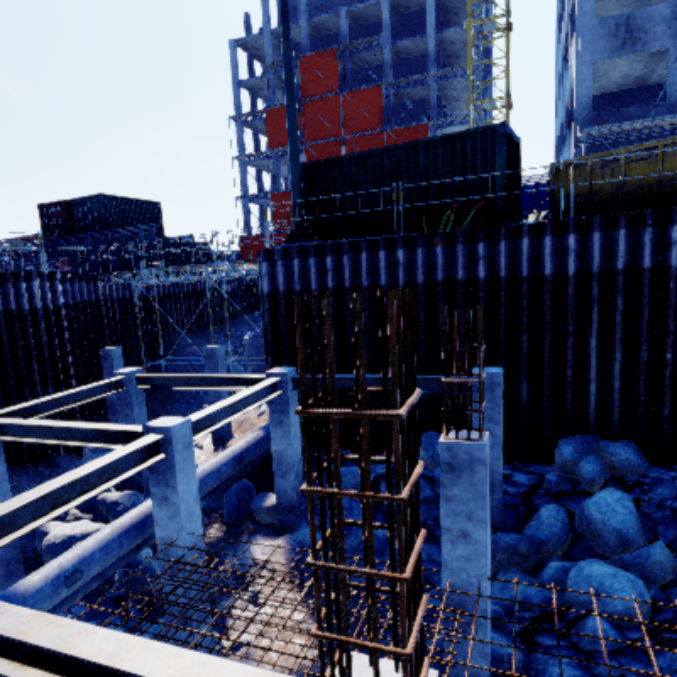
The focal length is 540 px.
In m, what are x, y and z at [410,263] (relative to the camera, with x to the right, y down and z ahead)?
(1.81, -1.95, 14.91)

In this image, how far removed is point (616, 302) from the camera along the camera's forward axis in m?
13.5

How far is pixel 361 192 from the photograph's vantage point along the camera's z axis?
15235 mm

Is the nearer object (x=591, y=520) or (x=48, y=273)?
(x=591, y=520)

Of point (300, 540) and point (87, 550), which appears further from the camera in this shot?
point (300, 540)

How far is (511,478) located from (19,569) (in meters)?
11.9

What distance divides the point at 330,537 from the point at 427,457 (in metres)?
11.8

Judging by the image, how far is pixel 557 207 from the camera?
52.6ft

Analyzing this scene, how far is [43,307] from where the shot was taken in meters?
17.9

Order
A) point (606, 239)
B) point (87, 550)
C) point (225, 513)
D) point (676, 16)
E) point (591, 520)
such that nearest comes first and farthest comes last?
point (87, 550) < point (591, 520) < point (606, 239) < point (225, 513) < point (676, 16)

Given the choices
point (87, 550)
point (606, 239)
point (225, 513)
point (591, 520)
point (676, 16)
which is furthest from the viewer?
point (676, 16)

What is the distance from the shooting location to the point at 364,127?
2063 inches

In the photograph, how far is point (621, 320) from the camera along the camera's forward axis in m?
13.5

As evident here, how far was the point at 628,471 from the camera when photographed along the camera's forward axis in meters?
13.0

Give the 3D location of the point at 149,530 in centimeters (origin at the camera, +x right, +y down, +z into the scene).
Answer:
(-416, 422, 1121)

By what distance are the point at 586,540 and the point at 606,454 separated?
7.71ft

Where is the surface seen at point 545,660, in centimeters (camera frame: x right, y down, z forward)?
(336, 533, 904)

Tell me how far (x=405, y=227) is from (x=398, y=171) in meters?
1.57

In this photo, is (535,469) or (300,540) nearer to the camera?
(300,540)

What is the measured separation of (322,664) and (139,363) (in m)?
28.0

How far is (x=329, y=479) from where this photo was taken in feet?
9.68

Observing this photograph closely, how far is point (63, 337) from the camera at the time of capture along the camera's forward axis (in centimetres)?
1855

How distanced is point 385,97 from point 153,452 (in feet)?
173
